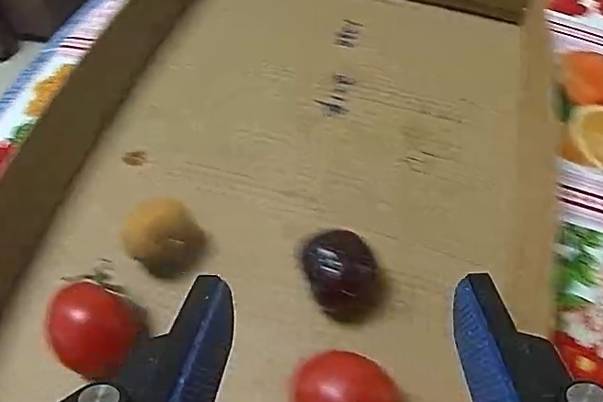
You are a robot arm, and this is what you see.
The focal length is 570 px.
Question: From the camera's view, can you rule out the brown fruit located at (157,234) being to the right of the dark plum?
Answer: yes

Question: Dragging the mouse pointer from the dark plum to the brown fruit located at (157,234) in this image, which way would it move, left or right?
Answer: left

